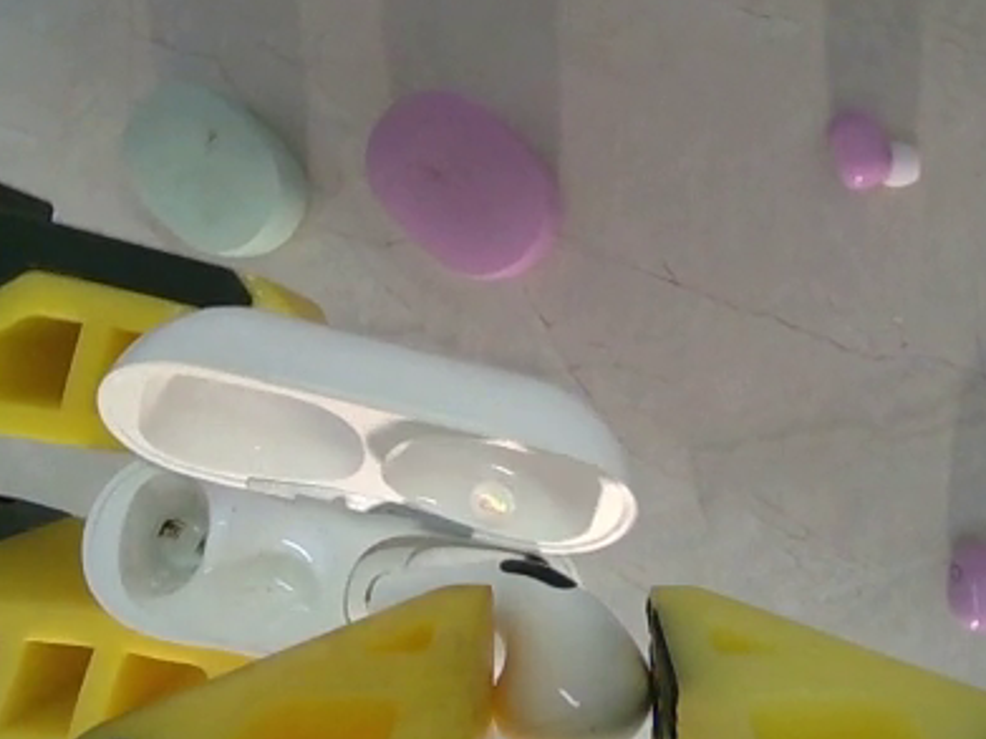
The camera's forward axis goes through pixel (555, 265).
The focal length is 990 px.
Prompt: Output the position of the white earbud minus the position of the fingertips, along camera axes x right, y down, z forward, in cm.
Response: (0.0, 0.4, -0.4)

